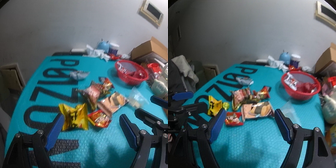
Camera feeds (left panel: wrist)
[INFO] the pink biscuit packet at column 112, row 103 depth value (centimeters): 26
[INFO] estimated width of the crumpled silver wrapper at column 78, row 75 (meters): 0.04
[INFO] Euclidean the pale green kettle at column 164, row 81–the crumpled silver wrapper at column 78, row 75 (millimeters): 385
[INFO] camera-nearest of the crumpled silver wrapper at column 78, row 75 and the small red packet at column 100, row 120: small red packet
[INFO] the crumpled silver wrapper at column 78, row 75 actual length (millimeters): 71
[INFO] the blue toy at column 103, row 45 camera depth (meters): 0.51
